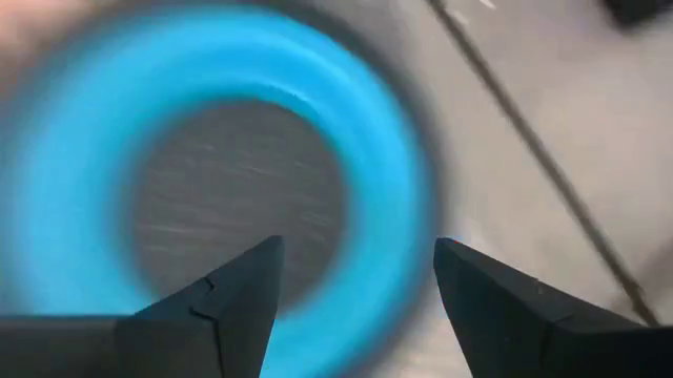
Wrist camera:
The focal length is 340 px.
Depth reading at pixel 300,256?
[A] 22.0 cm [B] 12.8 cm
Answer:
[A] 22.0 cm
Which is at less depth: pixel 361,323 or pixel 481,68?
[A] pixel 481,68 [B] pixel 361,323
Answer:
[B] pixel 361,323
From this vantage point, how far off is pixel 288,137?
[A] 36.9 cm [B] 58.0 cm [C] 91.2 cm [D] 23.4 cm
Answer:
[D] 23.4 cm
In this picture, how far from the camera is pixel 95,294?
[A] 3.1 cm [B] 5.7 cm [C] 10.6 cm [D] 19.6 cm
Answer:
[D] 19.6 cm
What's the camera depth reading for pixel 637,271?
[A] 156.7 cm [B] 25.9 cm [C] 47.2 cm [D] 86.1 cm
Answer:
[B] 25.9 cm
Is pixel 222,125 less than 10 cm from the camera?
[A] No [B] Yes
Answer:
[A] No
Give the 3D distance separating pixel 222,125 and pixel 481,68.
[A] 9.1 cm [B] 19.7 cm
Answer:
[B] 19.7 cm
Work out how far pixel 300,256 is from pixel 637,271.
[A] 25.6 cm [B] 49.0 cm [C] 93.7 cm [D] 179.4 cm
Answer:
[A] 25.6 cm
